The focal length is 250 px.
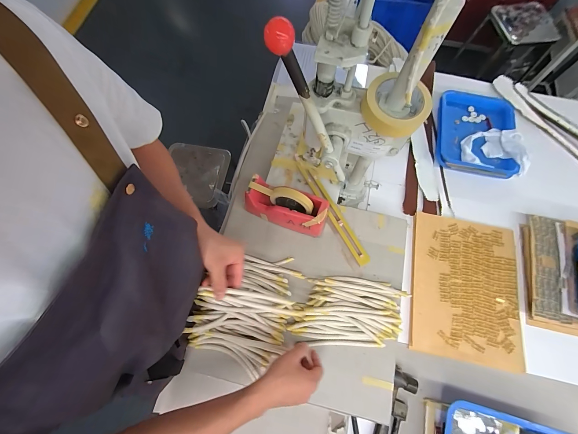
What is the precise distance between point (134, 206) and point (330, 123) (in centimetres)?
35.2

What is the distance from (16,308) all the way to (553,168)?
1139mm

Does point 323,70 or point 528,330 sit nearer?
point 323,70

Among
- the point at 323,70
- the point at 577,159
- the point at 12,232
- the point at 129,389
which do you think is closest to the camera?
the point at 12,232

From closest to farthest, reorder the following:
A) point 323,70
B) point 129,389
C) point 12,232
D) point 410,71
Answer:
point 12,232 < point 410,71 < point 323,70 < point 129,389

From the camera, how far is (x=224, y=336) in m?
0.521

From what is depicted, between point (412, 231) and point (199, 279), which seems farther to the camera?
point (412, 231)

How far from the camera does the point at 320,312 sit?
0.543 m

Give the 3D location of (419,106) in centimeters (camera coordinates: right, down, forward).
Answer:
(22.2, -18.8, 43.2)

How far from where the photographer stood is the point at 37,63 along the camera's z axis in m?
0.202

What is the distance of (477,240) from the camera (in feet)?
2.211

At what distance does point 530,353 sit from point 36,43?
3.181 feet

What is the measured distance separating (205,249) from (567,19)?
1.852 meters

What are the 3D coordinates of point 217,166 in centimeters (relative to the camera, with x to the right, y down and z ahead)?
(-29.9, -21.2, 106.0)

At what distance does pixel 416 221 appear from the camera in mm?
694

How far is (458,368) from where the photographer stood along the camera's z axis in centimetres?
58.3

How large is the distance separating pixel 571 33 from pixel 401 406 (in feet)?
5.728

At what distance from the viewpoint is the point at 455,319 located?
2.024 ft

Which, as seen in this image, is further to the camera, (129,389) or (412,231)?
(412,231)

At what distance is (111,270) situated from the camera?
266mm

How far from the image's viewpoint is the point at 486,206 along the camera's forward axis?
0.705 metres

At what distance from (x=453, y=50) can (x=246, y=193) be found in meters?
1.844

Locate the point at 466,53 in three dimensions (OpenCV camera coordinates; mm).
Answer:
(1126, -1037, 1610)
